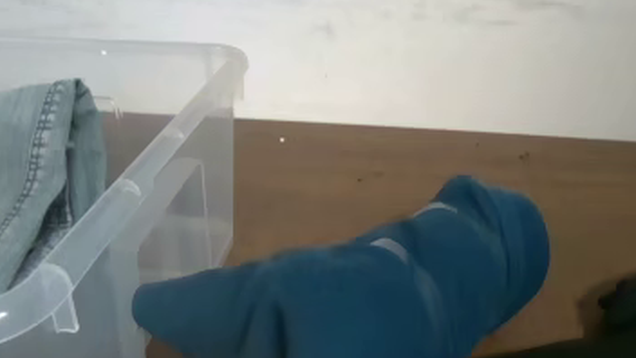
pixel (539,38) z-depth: 57 cm
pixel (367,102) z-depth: 62 cm
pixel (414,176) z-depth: 53 cm
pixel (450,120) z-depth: 62 cm
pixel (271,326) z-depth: 21 cm
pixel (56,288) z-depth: 19 cm
